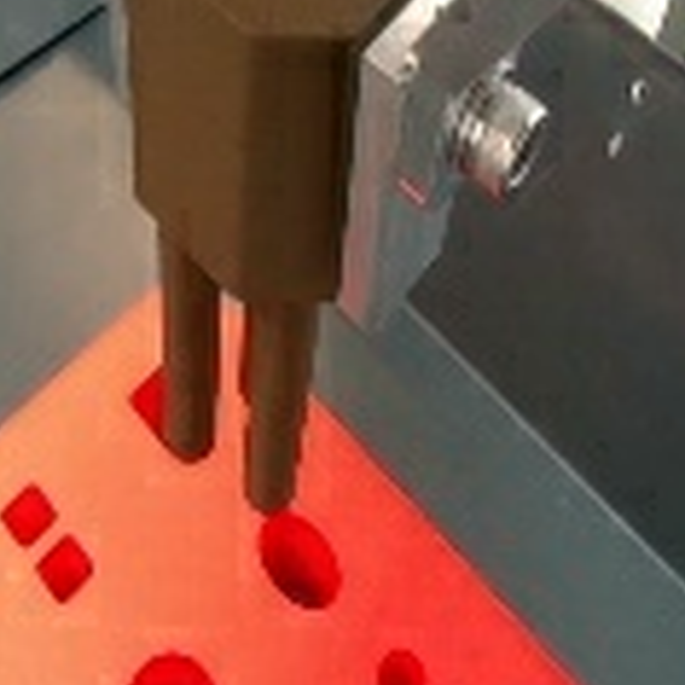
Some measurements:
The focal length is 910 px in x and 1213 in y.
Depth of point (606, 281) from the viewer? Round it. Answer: 40 cm
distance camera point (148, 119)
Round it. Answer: 13 cm
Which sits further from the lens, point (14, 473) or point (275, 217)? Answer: Point (14, 473)
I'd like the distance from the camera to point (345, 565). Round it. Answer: 36 cm
